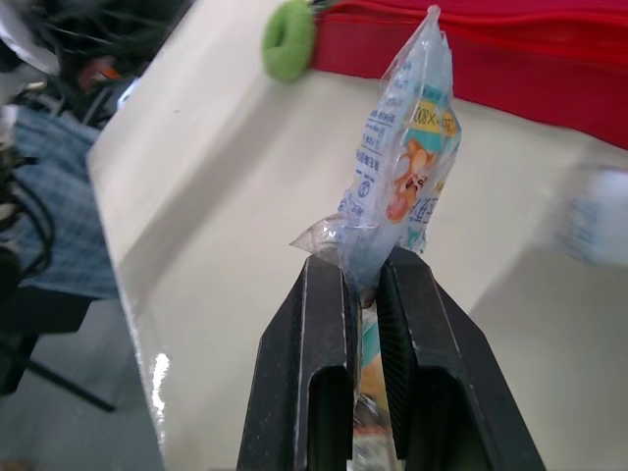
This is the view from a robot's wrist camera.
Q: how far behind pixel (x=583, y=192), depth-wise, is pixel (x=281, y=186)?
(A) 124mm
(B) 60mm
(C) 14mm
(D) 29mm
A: A
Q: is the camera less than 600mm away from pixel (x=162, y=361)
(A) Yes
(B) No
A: A
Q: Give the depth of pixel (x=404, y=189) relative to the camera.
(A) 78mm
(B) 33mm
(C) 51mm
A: A
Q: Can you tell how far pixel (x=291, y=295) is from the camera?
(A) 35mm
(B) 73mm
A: B
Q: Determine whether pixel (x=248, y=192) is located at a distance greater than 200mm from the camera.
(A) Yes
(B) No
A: A
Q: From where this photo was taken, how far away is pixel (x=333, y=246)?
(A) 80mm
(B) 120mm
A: A
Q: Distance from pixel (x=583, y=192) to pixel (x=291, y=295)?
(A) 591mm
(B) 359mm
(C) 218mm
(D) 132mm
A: D
